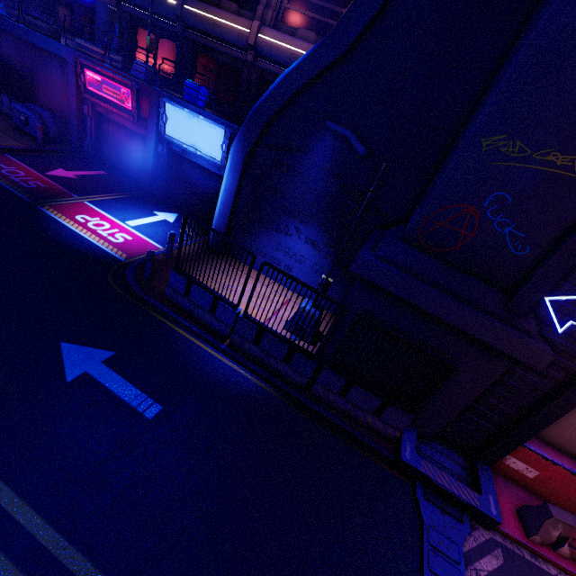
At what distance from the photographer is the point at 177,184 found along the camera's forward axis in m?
15.4

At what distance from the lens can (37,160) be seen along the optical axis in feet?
45.7

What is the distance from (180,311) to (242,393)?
3.18 metres

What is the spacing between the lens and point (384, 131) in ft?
28.5

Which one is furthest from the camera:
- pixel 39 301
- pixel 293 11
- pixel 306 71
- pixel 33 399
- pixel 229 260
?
pixel 293 11

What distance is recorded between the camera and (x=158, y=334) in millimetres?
8000

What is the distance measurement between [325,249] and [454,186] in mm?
5255

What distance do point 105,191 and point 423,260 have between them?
14482 millimetres

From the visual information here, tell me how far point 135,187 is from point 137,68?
216 inches

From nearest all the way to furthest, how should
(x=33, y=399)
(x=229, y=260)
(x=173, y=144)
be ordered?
(x=33, y=399), (x=229, y=260), (x=173, y=144)

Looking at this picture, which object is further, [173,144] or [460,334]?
[173,144]

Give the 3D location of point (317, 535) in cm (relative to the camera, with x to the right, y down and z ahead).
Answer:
(55, 469, 545)

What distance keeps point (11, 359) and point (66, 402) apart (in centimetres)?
163

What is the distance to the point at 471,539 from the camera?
6.43m

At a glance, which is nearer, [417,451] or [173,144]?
[417,451]

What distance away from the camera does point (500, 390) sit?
7102mm

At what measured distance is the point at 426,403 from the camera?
7637mm

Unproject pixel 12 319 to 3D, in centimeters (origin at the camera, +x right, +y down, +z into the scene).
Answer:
(-653, 76, 682)

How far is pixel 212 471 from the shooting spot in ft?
18.8

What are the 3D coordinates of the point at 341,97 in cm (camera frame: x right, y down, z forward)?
(164, -582, 880)

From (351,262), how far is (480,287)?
4.69 m

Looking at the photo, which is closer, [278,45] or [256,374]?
[256,374]

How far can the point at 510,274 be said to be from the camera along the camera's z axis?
6.20m
